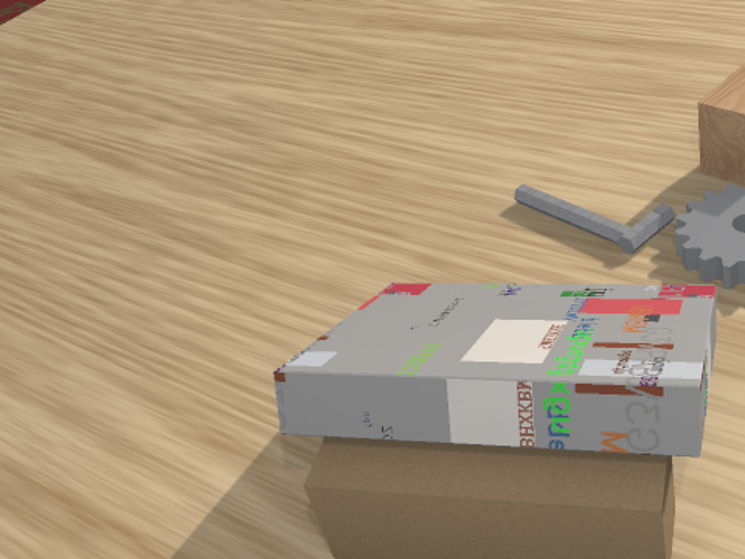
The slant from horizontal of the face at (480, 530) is 90°.
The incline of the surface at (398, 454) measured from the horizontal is 0°.
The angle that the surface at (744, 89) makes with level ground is 0°.
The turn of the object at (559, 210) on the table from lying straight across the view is 50°.
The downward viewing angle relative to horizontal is 36°.
